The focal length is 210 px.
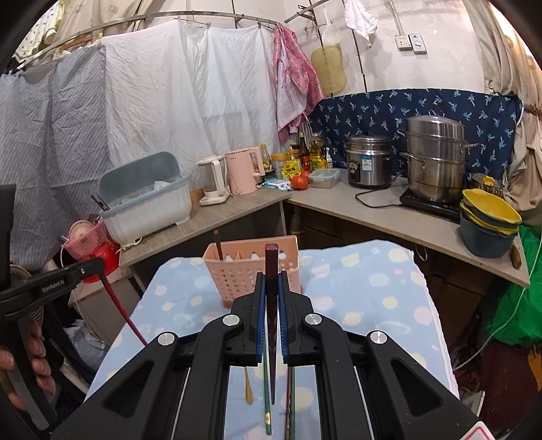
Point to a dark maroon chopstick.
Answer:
(271,325)

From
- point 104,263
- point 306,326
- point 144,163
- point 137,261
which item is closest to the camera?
point 306,326

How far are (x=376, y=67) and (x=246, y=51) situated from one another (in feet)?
2.72

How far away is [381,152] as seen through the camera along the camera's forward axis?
0.87 m

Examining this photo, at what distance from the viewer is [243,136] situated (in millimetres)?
1202

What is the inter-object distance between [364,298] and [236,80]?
4.270ft

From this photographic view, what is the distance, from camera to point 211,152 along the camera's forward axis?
108.1 cm

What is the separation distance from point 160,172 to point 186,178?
196 millimetres

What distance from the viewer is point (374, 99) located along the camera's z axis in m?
0.95

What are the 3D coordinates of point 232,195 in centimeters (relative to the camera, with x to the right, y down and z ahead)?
(-21.4, -17.1, 109.5)

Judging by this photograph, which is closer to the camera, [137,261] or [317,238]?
[137,261]

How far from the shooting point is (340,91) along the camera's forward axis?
1192 millimetres

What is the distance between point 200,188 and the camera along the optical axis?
1.12 metres

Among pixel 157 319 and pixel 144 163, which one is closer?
pixel 157 319

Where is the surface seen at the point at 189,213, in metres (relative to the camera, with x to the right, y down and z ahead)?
(-0.361, -0.060, 0.865)

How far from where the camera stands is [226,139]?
113.7 centimetres

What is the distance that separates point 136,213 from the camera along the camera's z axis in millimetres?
689

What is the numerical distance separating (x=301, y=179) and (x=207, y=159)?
49.1 cm
